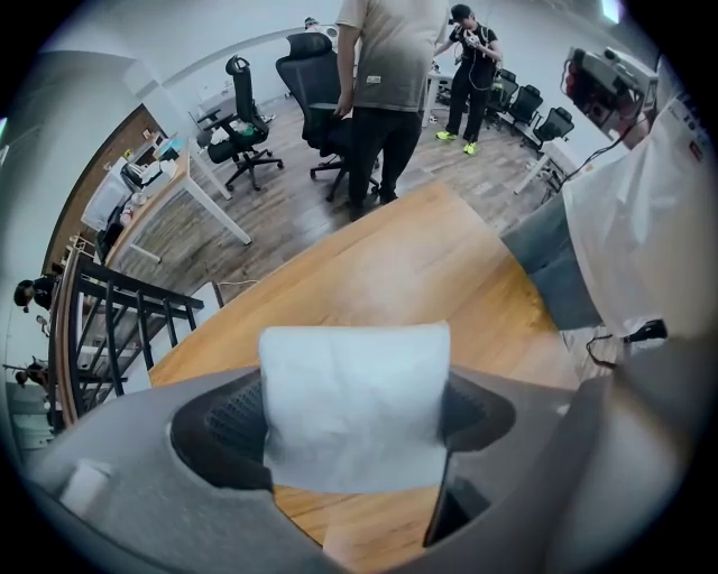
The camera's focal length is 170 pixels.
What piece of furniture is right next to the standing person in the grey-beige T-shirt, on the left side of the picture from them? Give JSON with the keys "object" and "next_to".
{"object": "black office chair", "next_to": "person in the grey-beige T-shirt"}
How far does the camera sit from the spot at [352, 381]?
67 mm
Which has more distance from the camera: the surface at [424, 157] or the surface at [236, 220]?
the surface at [424, 157]
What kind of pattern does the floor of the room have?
Wood-look planks
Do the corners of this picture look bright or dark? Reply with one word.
Dark
